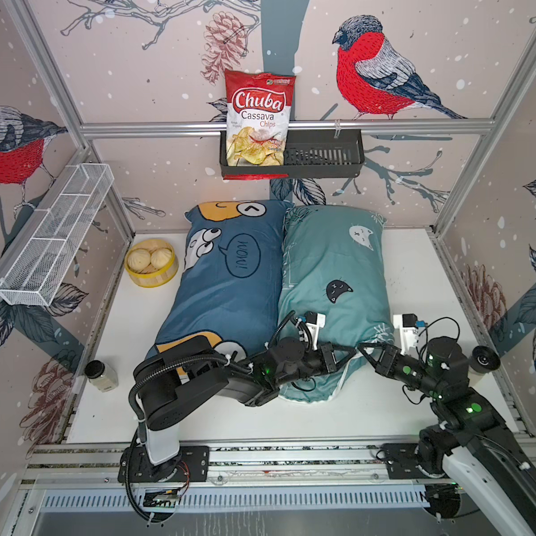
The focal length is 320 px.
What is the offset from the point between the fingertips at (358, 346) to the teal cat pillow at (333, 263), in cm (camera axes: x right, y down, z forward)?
-3.1, -19.5, 13.8
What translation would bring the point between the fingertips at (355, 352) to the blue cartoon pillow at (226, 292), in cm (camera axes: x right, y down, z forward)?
-32.3, -13.1, 11.5
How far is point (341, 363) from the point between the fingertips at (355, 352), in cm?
5.3
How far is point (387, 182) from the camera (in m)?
1.135
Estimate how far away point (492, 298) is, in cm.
98.2
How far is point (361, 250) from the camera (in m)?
0.961
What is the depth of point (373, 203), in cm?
120.6
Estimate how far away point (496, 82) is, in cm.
87.0
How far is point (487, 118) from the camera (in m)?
0.943
